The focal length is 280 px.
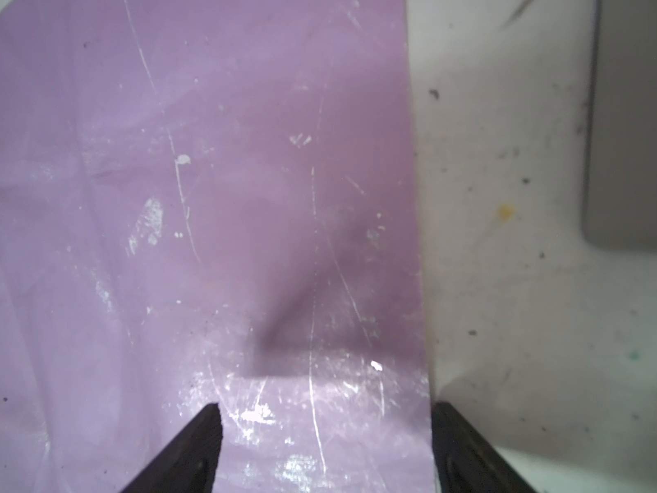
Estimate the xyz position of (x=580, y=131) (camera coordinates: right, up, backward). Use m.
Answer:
(0.067, 0.028, -0.075)

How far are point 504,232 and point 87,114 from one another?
0.528ft

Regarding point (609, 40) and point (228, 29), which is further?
point (228, 29)

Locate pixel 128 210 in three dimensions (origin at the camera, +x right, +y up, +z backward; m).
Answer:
(-0.083, 0.014, -0.115)

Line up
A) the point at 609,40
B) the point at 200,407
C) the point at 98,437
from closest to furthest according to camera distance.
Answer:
the point at 609,40 → the point at 200,407 → the point at 98,437

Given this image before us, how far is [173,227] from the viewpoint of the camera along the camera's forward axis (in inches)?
4.38

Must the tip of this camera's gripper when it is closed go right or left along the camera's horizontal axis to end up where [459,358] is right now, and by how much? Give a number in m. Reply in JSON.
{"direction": "right", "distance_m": 0.045}

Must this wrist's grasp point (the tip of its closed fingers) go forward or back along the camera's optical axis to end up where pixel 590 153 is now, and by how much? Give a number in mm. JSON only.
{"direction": "back", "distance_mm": 18}

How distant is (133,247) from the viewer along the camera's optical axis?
0.12 m

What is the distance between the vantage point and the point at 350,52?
0.286ft

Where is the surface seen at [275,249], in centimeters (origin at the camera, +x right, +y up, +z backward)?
(-1.9, -0.2, -10.1)

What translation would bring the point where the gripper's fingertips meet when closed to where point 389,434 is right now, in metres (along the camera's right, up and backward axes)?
(0.024, -0.009, -0.006)

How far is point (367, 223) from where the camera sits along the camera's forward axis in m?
0.09

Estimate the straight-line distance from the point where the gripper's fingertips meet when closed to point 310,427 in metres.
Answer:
0.02

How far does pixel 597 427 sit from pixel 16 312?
0.26m

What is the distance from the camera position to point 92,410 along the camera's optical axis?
138 millimetres

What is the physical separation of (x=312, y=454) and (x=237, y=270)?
0.07m

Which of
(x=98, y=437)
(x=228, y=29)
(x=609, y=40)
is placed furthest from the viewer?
(x=98, y=437)

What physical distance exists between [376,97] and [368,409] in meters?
0.10

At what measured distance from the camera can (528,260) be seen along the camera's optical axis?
8.2 centimetres

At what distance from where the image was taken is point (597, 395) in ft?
0.27

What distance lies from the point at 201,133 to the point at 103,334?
102mm

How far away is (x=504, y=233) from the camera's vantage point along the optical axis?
3.25 inches

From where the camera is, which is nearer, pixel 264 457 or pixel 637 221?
pixel 637 221

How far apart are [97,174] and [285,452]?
13.4 centimetres

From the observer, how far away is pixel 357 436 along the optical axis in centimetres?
10.1

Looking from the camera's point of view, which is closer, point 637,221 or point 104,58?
point 637,221
